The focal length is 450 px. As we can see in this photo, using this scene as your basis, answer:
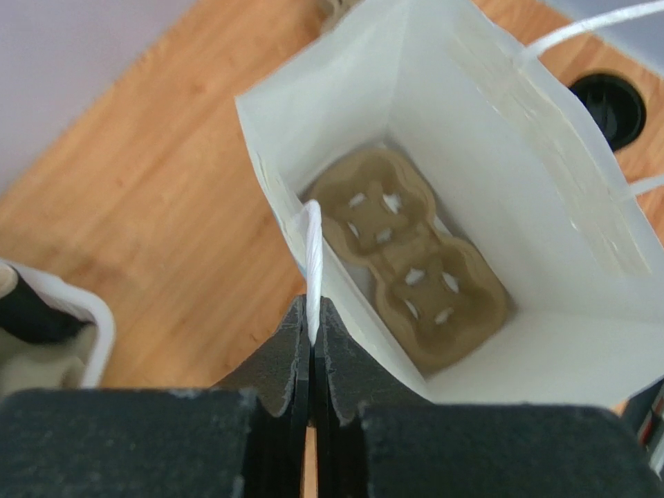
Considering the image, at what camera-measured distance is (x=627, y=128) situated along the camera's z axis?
48.8cm

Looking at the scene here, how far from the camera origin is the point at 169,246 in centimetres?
50.0

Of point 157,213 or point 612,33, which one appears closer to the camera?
point 157,213

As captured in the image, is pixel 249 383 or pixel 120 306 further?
pixel 120 306

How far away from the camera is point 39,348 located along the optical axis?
15.28 inches

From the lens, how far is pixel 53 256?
48.6 centimetres

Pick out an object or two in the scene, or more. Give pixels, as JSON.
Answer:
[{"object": "bag", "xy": [511, 155]}, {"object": "brown cardboard cup carrier", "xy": [407, 270]}]

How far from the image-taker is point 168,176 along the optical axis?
1.705 feet

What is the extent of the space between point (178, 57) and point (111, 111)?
0.109 meters

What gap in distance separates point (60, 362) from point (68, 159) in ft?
0.879

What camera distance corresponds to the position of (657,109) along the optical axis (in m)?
0.598

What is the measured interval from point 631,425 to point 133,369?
0.549 meters

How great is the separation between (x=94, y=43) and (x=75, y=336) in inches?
12.57

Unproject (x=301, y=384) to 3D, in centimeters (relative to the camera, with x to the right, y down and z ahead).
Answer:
(-0.5, 2.4, 7.8)

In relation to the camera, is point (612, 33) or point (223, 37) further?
point (612, 33)

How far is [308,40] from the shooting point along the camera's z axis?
0.580m

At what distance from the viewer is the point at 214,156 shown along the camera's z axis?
20.88 inches

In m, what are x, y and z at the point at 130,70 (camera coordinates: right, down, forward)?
(-0.251, -0.222, 0.548)
